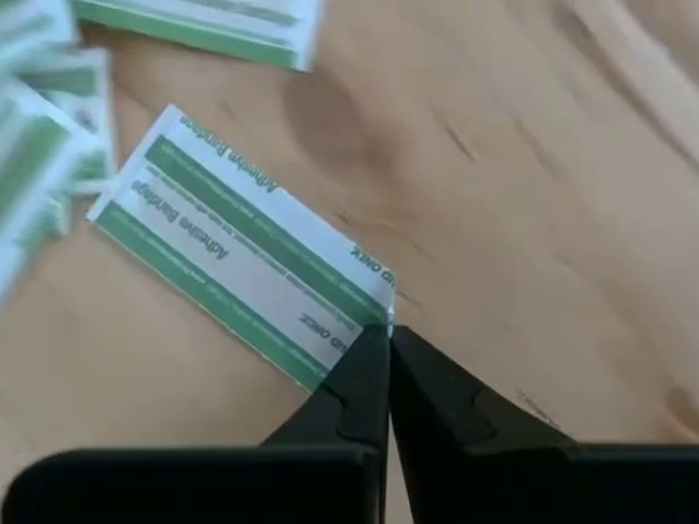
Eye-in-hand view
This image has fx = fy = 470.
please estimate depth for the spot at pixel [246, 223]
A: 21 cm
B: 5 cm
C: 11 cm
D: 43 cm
C
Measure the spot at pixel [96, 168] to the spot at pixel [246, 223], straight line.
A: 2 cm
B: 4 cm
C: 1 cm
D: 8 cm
B
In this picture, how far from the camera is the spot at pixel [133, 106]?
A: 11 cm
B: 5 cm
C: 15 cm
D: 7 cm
A
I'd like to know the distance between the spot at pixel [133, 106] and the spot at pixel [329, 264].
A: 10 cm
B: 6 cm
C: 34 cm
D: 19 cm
B
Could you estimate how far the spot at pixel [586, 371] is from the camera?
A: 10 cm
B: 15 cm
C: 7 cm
A
